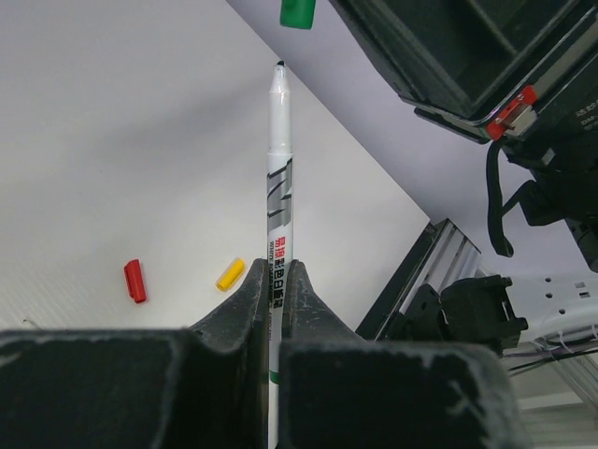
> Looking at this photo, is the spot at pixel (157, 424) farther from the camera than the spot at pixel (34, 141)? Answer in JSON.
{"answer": false}
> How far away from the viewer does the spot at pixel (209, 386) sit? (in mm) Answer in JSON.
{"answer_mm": 46}
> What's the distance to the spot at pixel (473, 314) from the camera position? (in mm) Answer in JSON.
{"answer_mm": 390}
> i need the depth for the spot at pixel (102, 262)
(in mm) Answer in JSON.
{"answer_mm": 350}
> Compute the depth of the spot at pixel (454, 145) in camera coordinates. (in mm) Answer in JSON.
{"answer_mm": 631}
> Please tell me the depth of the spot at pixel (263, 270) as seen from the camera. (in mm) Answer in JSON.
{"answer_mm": 129}
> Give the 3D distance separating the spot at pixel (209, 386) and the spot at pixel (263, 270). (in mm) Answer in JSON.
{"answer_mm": 84}
